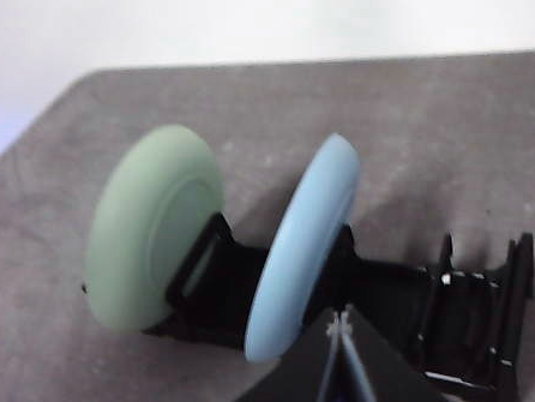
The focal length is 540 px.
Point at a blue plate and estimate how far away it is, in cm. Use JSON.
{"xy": [322, 202], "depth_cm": 37.4}
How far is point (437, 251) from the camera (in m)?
0.551
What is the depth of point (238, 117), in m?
0.808
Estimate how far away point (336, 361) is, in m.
0.108
